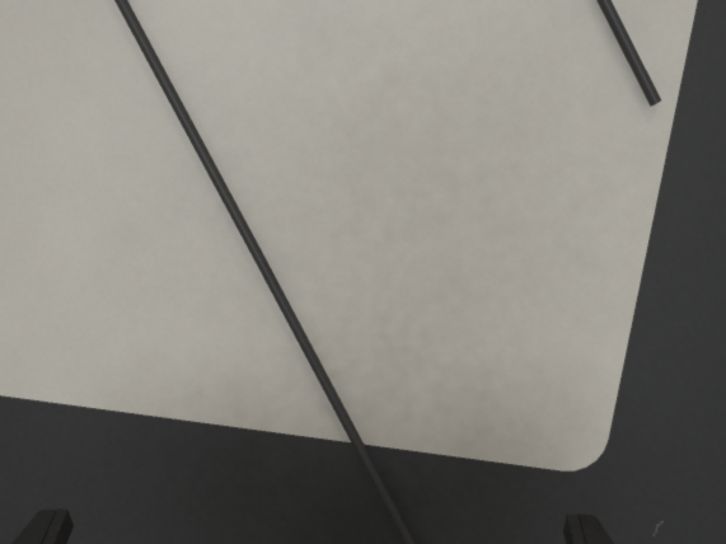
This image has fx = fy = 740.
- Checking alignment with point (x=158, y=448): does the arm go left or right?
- left
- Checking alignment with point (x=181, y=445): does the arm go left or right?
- left
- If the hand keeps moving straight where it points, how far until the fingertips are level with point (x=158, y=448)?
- Approximately 7.1 cm.
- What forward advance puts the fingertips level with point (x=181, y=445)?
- Approx. 7.2 cm.
